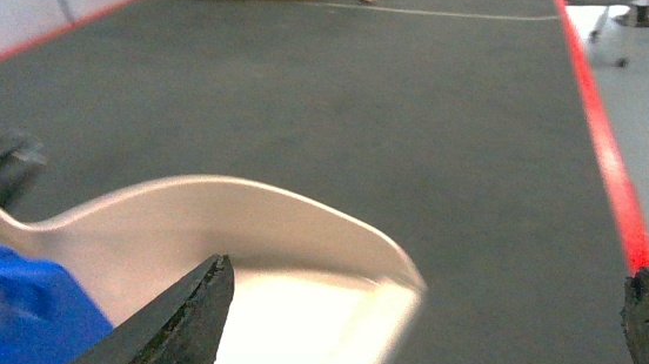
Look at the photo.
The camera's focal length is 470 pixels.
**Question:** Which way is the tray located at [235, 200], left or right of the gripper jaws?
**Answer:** left

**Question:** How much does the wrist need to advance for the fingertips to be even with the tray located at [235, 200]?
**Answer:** 14 cm

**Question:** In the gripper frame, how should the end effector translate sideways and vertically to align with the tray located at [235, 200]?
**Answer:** left by 9 cm and down by 8 cm

